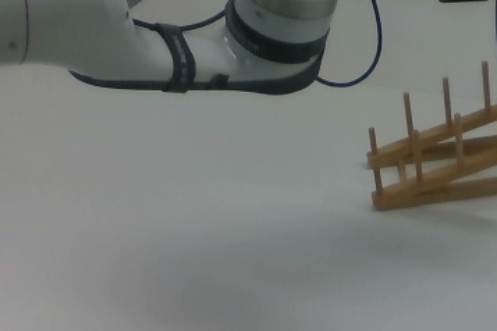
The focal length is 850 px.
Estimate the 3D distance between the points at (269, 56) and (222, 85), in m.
0.05
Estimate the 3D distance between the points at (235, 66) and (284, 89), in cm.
5.6
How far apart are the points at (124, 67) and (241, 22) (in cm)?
13.0
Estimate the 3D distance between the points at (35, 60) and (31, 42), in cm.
2.9
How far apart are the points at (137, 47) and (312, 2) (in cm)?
16.2
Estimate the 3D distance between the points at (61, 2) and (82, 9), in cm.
1.8
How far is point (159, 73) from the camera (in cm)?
74.9
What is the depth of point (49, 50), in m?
0.64
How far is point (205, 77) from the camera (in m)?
0.78
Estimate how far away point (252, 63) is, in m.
0.80
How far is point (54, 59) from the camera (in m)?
0.66
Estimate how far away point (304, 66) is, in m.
0.82
